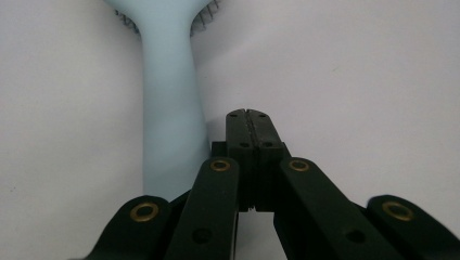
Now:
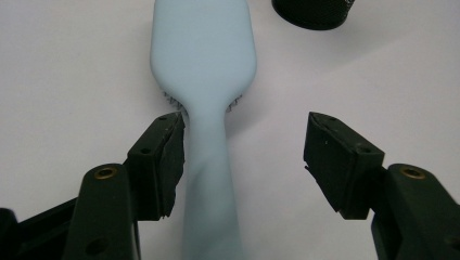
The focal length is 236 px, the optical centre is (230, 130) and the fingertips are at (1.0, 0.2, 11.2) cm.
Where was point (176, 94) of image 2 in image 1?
[128, 11]
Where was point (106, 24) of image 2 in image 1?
out of view
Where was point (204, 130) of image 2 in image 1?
[162, 53]
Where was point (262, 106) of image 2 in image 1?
[246, 23]
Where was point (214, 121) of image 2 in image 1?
[175, 41]
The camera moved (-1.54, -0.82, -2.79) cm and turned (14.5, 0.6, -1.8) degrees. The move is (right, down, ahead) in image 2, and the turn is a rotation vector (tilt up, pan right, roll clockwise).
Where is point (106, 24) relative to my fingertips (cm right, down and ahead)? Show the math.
In image 1: out of view, so can't triangulate
Depth ≈ 21.6 cm
Right of the camera = (x - centre x) * depth / focal length = (106 - 230) * 21.6 / 236 = -11.3 cm
Down from the camera = (y - centre y) * depth / focal length = (24 - 130) * 21.6 / 236 = -9.7 cm
From the fingertips = (right, down, depth) - fingertips = (-11.3, -9.7, 21.6) - (1.0, 0.2, 11.2) = (-12.3, -9.9, 10.4) cm
Is that point where the fingertips would close? no
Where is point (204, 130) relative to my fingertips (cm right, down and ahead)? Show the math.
In image 1: (162, 53)
Lens distortion: small
Corrected for the turn = (162, 53) rotated by (-14.5, -0.6, 1.8) degrees = (164, 113)
Parallax in x = 164 - 204 = -40 px
Pixels from centre = 164 - 230 = -66 px
Depth = (focal length * move right - pixels from centre * move ahead) / parallax = (236 * (-1.54) - (-66) * (-2.79)) / (-40) = (-363.44 - 184.14) / (-40) = -547.58 / (-40) = 13.7 cm
Right of the camera = (x - centre x) * depth / focal length = (204 - 230) * 13.7 / 236 = -1.5 cm
Down from the camera = (y - centre y) * depth / focal length = (130 - 130) * 13.7 / 236 = 0.0 cm
From the fingertips = (right, down, depth) - fingertips = (-1.5, 0.0, 13.7) - (1.0, 0.2, 11.2) = (-2.5, -0.2, 2.5) cm
Is that point where the fingertips would close? no
